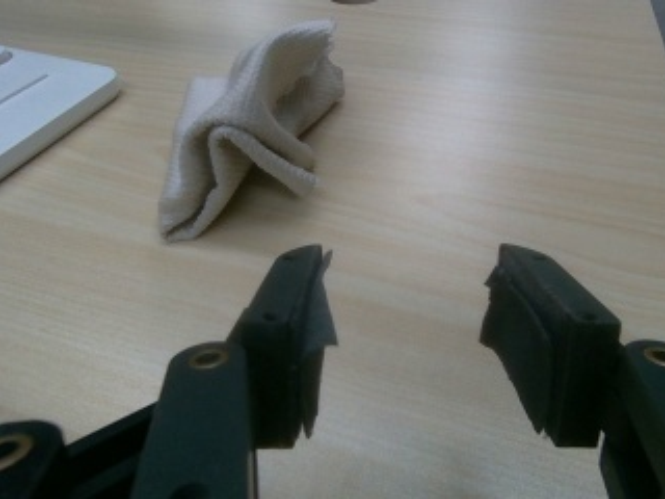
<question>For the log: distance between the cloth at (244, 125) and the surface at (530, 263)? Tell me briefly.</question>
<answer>Close to 12.4 cm.</answer>
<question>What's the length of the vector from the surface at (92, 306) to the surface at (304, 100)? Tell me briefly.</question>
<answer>I'd say 13.7 cm.</answer>
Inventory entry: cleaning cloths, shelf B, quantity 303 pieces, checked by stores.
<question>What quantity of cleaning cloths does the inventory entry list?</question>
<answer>303 pieces</answer>
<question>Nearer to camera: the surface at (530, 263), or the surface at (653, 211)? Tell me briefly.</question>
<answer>The surface at (530, 263) is nearer the lens.</answer>
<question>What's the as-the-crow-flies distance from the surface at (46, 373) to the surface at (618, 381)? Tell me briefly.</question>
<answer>roughly 17.4 cm</answer>
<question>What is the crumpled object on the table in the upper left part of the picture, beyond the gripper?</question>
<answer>A cloth</answer>
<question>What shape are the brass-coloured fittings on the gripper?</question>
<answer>Round, ring-like</answer>
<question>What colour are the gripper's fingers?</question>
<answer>Black</answer>
